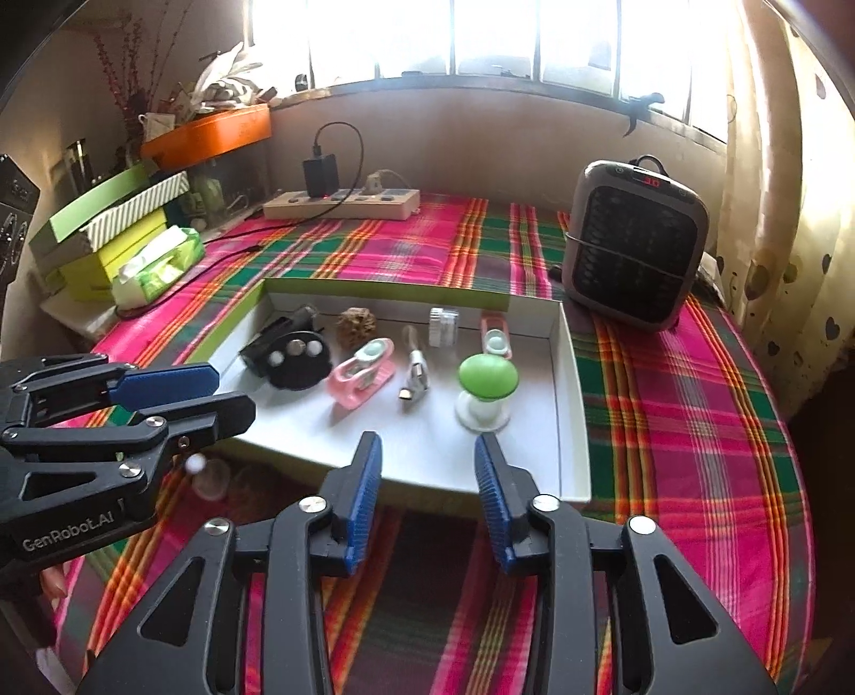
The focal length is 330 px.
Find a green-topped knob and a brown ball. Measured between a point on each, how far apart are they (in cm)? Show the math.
Green-topped knob: pixel (488, 377), depth ~ 17.3 cm
Brown ball: pixel (357, 324), depth ~ 22.0 cm
Difference in the image plane ~ 8.6 cm
Depth difference = 22.0 - 17.3 = 4.7 cm
Straight-line distance = sqrt(difference in the image plane**2 + depth difference**2) = sqrt(8.6**2 + 4.7**2) = 9.8 cm
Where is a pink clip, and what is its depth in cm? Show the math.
Pixel: (357, 377)
Edges: (333, 397), (393, 351)
Size in the image = sqrt((393 - 333)**2 + (397 - 351)**2) = 76 px
True size ~ 4.6 cm
Distance from the camera = focal length * true size / size in the image = 330 * 4.6 / 76 = 20.0 cm
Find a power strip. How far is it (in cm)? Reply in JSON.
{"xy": [393, 203], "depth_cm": 40.9}
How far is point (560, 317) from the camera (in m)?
0.21
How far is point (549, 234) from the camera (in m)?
0.40
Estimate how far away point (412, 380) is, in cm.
20.0
